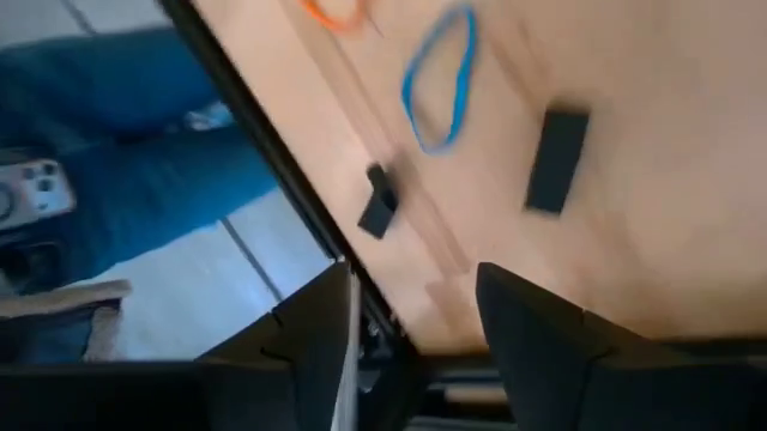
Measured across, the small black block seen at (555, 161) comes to 1.9 centimetres.
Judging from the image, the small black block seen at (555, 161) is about 5.5 centimetres long.
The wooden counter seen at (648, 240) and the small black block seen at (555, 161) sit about 6.0 centimetres from each other.
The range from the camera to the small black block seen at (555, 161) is 19.2 centimetres.
